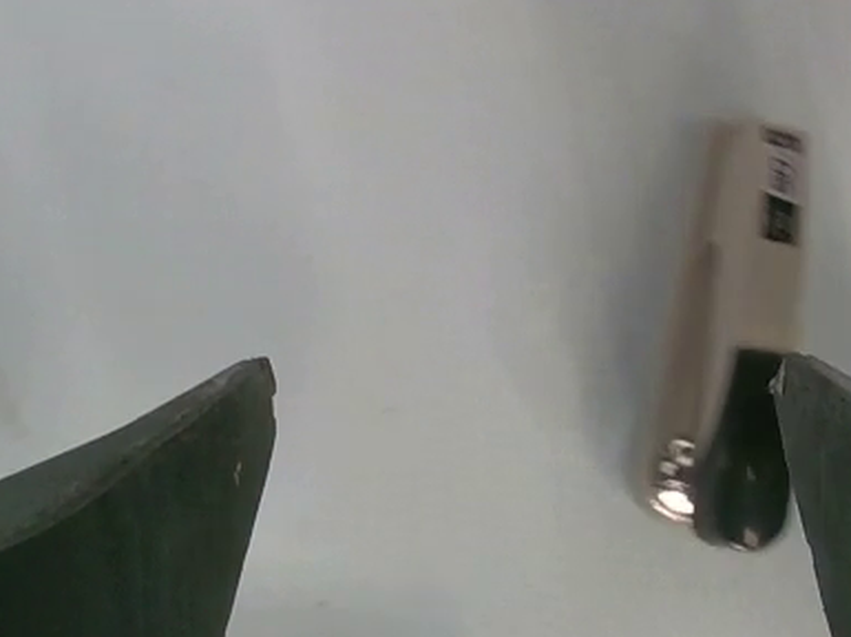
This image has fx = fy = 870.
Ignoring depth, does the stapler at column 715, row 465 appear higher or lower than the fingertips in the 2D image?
lower

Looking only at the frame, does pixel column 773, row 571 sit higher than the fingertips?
no

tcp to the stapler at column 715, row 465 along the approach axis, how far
1.7 in

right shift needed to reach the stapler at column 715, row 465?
yes

